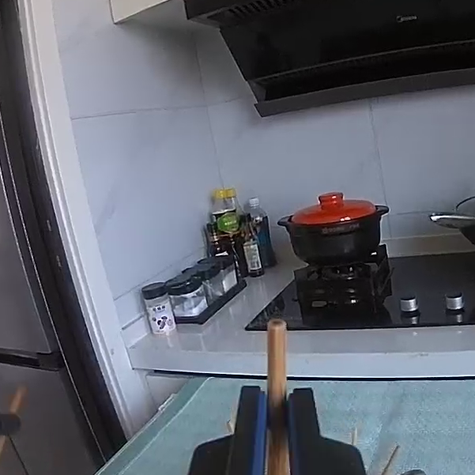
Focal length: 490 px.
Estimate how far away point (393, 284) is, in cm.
108.4
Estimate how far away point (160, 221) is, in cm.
117.2
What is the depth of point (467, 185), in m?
1.208
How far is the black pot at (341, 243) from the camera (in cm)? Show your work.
True size: about 19.8 cm
Edge pixels: (292, 243), (380, 232)
Size in the image = sqrt((380 - 292)^2 + (243 - 232)^2) = 89 px
Depth = focal length * true size / size in the image = 490 * 19.8 / 89 = 109.0 cm
